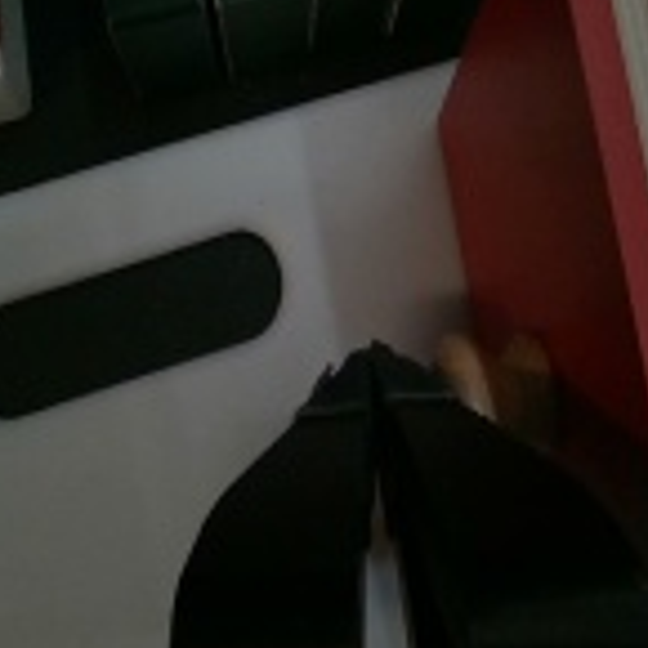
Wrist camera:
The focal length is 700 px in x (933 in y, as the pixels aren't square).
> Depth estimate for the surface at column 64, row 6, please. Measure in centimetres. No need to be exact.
Around 20 centimetres.
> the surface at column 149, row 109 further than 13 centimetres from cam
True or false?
true
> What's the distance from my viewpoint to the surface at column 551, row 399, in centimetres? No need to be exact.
I'd estimate 14 centimetres.
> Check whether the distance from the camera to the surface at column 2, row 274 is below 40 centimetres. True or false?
true
